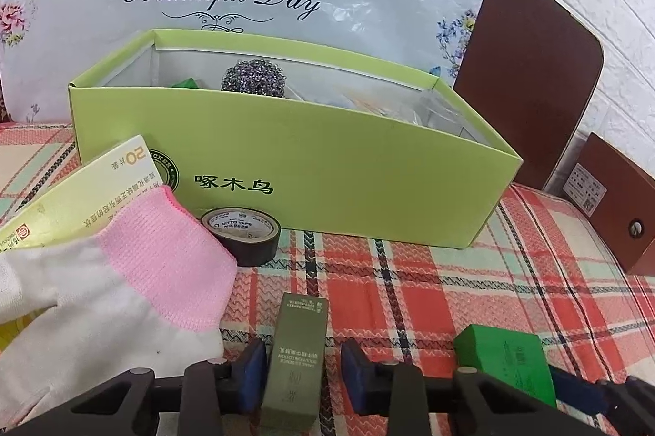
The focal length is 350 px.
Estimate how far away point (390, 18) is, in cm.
25.7
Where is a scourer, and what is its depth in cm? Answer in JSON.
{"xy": [253, 76], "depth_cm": 20.1}
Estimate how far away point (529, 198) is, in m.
0.35
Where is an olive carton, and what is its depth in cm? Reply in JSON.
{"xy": [295, 363], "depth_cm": 13.2}
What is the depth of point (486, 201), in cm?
21.4
